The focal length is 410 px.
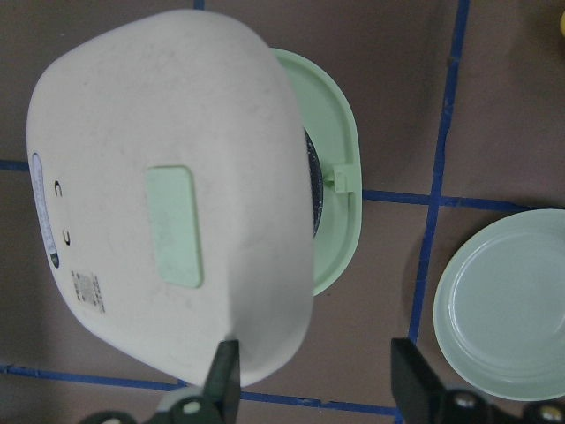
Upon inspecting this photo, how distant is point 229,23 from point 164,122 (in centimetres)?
4.3

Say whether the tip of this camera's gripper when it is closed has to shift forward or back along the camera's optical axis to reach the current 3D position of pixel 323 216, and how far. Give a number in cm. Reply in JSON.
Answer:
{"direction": "forward", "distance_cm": 7.6}

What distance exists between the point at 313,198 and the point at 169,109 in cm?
10.8

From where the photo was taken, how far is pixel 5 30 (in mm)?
402

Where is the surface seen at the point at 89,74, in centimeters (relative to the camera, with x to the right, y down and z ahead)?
(-8.5, -5.8, 17.6)

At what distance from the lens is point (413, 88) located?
387mm

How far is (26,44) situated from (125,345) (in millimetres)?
357

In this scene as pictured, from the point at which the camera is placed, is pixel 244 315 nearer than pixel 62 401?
Yes

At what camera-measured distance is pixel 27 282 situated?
0.452 m

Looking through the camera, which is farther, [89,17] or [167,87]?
[89,17]

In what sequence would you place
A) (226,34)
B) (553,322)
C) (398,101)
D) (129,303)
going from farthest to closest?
(553,322) > (398,101) > (129,303) > (226,34)

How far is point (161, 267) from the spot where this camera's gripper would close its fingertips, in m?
0.071

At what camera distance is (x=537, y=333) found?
0.419 m

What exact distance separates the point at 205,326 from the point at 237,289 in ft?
0.079

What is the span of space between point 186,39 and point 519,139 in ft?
1.171

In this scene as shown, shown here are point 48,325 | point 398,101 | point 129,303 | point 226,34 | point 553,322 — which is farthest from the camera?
point 48,325

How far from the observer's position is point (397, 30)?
37.8cm

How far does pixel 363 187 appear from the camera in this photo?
40.9 centimetres

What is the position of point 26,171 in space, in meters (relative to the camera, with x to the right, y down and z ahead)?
(-0.276, -0.040, 0.429)

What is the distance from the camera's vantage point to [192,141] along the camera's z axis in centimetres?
14.2

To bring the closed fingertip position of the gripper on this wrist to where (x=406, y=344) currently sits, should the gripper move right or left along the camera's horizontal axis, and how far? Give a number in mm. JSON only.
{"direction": "right", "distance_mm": 32}

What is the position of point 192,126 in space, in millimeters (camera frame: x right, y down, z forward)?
(-33, -28, 141)

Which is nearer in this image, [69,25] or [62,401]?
[69,25]

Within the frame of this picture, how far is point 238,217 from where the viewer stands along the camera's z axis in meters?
0.138

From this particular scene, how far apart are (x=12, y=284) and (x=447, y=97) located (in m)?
0.501

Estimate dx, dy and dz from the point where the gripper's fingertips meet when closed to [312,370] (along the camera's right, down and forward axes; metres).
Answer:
(0.017, 0.117, 0.289)

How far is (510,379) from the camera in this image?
1.394 ft
